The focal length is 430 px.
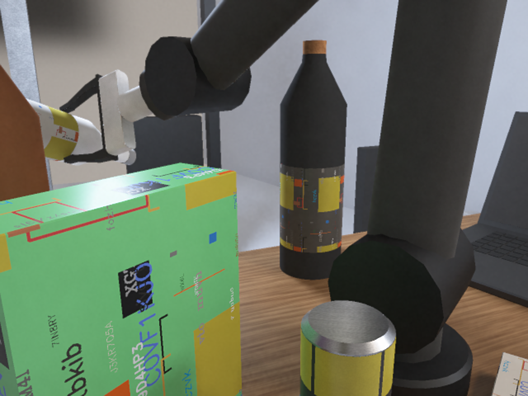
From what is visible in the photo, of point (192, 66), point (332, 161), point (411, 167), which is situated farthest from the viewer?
point (332, 161)

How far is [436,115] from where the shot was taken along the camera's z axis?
30.5 centimetres

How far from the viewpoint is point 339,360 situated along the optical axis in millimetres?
225

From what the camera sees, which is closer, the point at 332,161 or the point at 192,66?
the point at 192,66

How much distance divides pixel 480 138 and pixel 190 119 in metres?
1.695

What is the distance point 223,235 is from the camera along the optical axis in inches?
11.84

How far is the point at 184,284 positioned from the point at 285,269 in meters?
0.347

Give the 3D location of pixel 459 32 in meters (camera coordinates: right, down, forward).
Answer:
(0.130, -0.109, 0.288)

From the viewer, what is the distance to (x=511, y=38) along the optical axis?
234.3cm

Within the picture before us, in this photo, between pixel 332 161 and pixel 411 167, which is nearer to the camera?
pixel 411 167

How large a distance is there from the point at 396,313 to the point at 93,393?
222 mm

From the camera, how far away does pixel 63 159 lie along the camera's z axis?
0.658 metres

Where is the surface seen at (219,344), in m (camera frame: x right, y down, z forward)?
(-0.032, 0.107, 0.317)

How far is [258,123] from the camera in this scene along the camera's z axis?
14.227 ft

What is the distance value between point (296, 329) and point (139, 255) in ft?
0.920

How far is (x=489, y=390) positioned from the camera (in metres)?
0.382

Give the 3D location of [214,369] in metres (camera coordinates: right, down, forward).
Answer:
(-0.036, 0.125, 0.316)

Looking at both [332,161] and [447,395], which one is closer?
[447,395]

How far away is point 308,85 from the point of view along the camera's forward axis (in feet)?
1.768

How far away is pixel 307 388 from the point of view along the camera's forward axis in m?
0.245

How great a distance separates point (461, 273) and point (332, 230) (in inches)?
9.29

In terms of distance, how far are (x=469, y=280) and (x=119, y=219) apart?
301 mm

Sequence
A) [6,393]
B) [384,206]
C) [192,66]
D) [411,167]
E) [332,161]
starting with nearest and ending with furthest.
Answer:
[6,393] < [411,167] < [384,206] < [192,66] < [332,161]
